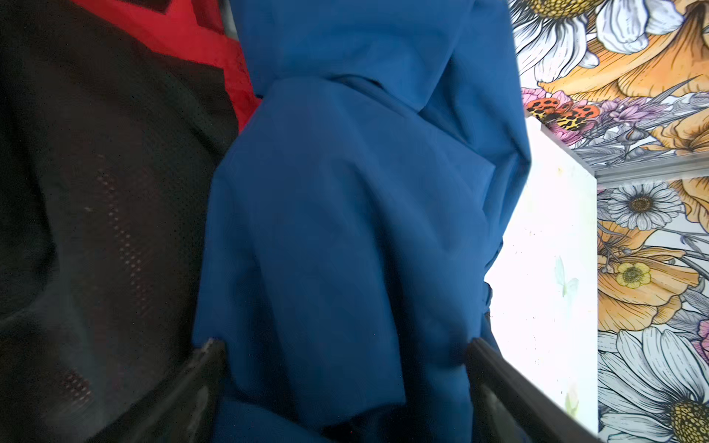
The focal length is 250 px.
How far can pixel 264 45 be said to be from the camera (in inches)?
5.02

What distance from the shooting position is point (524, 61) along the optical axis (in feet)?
1.444

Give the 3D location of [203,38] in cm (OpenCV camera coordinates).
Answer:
(-10.4, -11.9, 18.0)

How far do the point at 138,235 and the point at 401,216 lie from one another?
0.390 ft

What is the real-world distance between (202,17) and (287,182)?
0.572ft

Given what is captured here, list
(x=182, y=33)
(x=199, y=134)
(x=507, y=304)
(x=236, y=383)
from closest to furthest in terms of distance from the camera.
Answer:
1. (x=236, y=383)
2. (x=199, y=134)
3. (x=182, y=33)
4. (x=507, y=304)

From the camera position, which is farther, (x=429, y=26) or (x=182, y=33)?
(x=182, y=33)

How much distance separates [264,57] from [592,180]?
847 millimetres

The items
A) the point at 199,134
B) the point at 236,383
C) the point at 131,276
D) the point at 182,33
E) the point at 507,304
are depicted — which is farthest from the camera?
the point at 507,304

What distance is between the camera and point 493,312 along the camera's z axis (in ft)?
1.294

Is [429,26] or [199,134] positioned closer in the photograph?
[429,26]

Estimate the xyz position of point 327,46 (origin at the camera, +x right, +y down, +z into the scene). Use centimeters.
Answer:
(-0.9, -7.7, 12.2)

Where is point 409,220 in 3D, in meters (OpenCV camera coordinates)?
(0.023, 0.002, 0.093)

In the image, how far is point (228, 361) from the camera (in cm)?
9.1

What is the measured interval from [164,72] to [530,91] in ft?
2.001

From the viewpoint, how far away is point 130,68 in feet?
0.418

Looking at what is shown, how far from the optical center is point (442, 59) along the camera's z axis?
0.427 feet

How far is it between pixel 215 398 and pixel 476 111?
0.185 meters

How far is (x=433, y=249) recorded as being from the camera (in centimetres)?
9.3

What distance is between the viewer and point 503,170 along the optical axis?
0.530ft

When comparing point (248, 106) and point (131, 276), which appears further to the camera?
point (248, 106)

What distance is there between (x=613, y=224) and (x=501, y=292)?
0.536 m

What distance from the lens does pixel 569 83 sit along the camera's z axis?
462mm
